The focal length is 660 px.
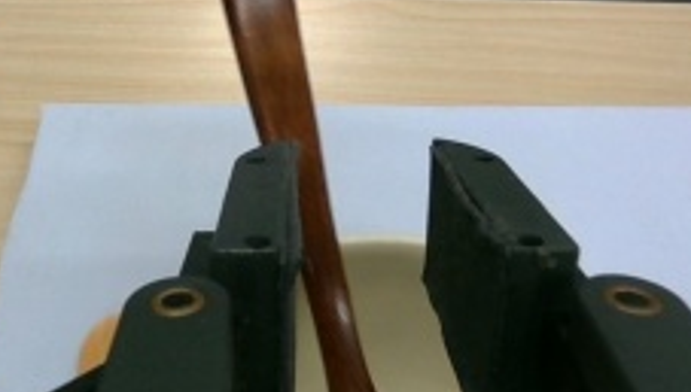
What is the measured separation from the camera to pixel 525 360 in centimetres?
8.0

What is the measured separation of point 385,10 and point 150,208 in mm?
169

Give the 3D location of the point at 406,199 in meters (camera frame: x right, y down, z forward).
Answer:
(0.022, 0.001, 0.243)

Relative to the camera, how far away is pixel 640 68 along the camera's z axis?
1.075 ft

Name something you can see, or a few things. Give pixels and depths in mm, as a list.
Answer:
- bowl [400,332]: 160 mm

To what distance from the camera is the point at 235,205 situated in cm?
8.4

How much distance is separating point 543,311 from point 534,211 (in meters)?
0.01

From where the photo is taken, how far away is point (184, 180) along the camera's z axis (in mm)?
235

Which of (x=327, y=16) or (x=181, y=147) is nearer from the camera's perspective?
(x=181, y=147)

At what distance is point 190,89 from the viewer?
28.5cm

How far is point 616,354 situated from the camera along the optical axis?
0.210 feet

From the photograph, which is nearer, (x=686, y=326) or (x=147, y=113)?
(x=686, y=326)

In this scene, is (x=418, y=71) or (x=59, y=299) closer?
(x=59, y=299)

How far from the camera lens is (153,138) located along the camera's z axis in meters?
0.24

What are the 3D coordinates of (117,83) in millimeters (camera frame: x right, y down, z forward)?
(-101, -50, 283)

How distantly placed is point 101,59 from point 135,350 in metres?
0.26

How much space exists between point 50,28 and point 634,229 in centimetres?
26.5

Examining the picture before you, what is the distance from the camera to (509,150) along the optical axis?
0.26m
